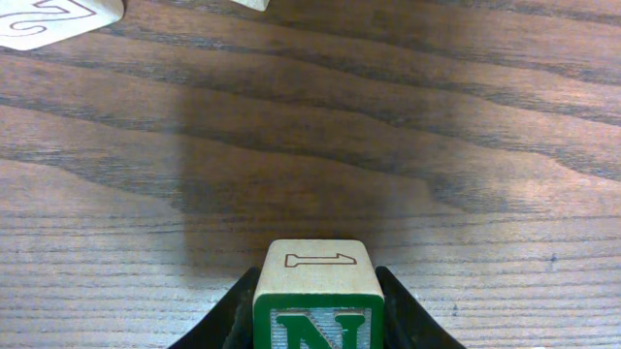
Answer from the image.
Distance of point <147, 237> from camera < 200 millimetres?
Yep.
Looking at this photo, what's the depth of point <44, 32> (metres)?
0.078
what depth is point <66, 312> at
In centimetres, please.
9.7
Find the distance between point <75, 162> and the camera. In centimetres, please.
8.9
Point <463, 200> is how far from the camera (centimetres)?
10.2
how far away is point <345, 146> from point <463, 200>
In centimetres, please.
4.3
